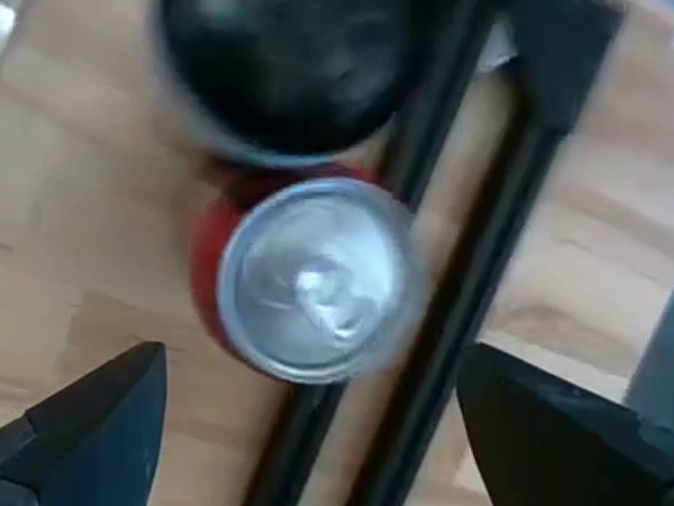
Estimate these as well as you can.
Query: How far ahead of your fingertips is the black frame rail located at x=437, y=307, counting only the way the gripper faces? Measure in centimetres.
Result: roughly 16.8 centimetres
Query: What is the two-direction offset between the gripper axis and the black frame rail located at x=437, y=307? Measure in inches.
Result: right: 3.0 inches, down: 2.5 inches
